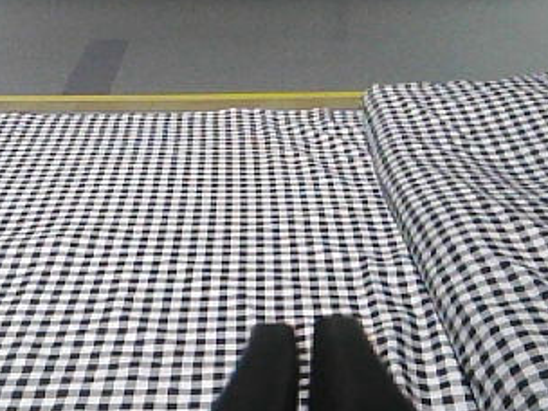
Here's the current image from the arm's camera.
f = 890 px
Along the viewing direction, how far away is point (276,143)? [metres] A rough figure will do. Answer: 1.4 m
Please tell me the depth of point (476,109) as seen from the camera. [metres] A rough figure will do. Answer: 1.3 m
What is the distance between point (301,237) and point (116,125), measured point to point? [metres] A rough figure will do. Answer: 0.5 m
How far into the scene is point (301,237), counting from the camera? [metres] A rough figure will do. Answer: 1.1 m
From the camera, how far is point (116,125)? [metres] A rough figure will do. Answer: 1.4 m
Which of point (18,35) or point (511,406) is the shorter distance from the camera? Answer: Point (511,406)
